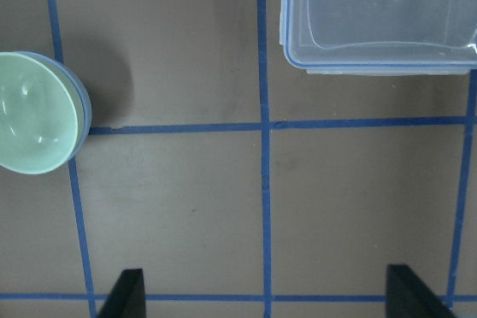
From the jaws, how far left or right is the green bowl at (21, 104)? left by 268 millimeters
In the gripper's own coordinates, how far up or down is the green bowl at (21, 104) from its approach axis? up by 56 millimeters
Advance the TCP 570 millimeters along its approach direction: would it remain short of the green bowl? no
